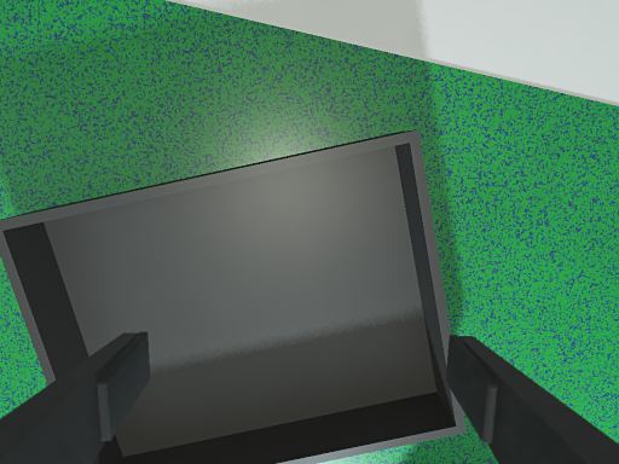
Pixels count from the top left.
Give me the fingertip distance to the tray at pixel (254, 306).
17.5 cm
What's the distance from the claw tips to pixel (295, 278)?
16.8 cm
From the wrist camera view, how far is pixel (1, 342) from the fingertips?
26.9 cm
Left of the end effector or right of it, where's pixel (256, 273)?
left
